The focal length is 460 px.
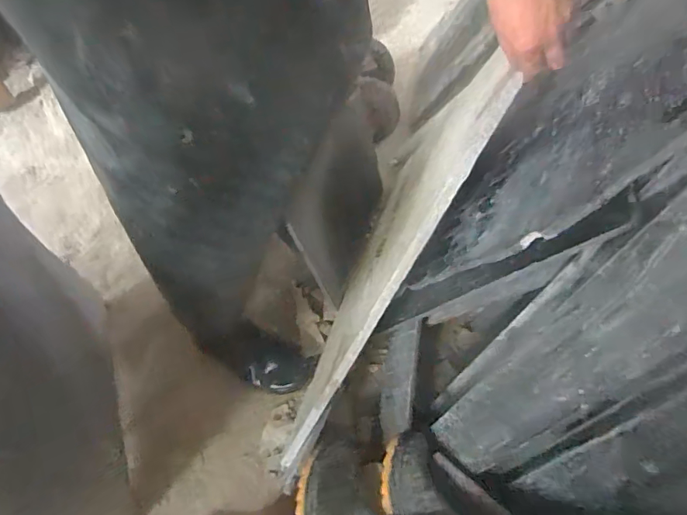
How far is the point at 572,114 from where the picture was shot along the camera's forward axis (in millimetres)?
515

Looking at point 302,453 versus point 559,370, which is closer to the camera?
point 559,370

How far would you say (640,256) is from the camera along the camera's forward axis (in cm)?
33.6

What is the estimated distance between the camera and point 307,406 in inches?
30.98

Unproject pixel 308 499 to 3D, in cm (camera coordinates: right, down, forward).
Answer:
(-4.9, 34.1, 64.4)

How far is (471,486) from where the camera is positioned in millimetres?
620

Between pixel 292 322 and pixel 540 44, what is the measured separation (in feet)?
1.974

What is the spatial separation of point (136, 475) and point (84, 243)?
1.594ft

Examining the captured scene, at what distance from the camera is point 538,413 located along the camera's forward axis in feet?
1.622

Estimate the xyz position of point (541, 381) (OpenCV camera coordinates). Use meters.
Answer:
(0.206, 0.129, 0.474)

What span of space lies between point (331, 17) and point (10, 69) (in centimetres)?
113.2

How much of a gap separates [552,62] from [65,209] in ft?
3.209

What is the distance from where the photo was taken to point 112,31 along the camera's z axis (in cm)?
38.4

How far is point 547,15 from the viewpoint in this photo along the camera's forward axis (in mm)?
432

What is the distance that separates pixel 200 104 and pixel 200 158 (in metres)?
0.058

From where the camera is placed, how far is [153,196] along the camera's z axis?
0.501 m

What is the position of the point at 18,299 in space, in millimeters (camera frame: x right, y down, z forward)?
(-396, 52, 557)

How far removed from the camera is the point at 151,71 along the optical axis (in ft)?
1.364

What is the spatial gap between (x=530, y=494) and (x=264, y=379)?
44.5cm

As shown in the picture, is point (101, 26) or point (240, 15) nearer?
point (101, 26)

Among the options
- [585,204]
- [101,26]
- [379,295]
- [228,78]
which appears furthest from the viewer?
[379,295]

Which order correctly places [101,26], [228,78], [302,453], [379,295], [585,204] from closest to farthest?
[101,26] < [585,204] < [228,78] < [379,295] < [302,453]

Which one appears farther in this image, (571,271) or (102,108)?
(571,271)
